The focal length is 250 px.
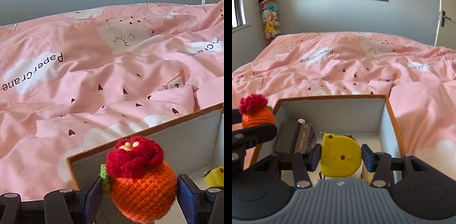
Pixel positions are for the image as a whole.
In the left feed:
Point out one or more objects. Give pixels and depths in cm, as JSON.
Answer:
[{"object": "orange crocheted fruit", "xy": [143, 192], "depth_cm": 12.7}, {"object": "pink bed", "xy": [39, 104], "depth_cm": 54.1}]

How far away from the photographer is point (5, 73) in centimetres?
61.7

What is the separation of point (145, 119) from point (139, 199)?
1.028 feet

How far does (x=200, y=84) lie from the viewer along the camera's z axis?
54.2 cm

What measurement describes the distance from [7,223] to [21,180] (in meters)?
0.275

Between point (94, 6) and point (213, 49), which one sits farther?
point (94, 6)

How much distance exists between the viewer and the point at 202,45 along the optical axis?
29.14 inches

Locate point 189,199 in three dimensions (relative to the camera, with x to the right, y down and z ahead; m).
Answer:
(0.036, 0.041, 0.109)

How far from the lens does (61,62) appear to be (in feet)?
1.989

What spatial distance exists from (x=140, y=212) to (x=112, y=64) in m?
0.491

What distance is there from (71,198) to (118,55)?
26.76 inches

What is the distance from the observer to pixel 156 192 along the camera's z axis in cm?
12.6

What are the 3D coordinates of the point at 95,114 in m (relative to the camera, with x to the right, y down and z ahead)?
(-0.030, 0.004, 0.456)

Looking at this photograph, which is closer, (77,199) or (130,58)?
(77,199)

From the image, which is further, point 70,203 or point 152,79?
point 152,79

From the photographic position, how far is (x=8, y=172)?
1.126ft

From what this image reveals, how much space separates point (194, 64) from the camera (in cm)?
61.3

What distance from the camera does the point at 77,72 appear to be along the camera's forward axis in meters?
0.567
